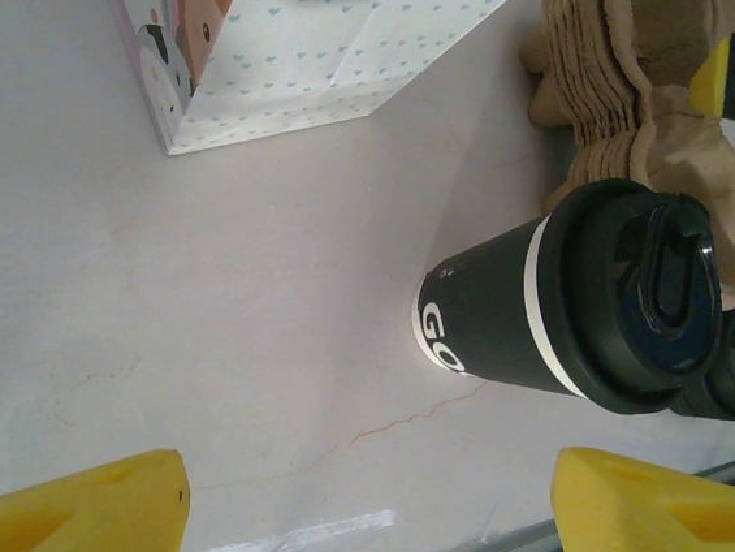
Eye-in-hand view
The point at <697, 120> is at a depth of 28.6cm.
The estimated depth of the takeout coffee at <556, 318> from the camera is 17.6cm.
The cup carrier at <634, 90> and the takeout coffee at <556, 318> sit about 17.0cm from each other.
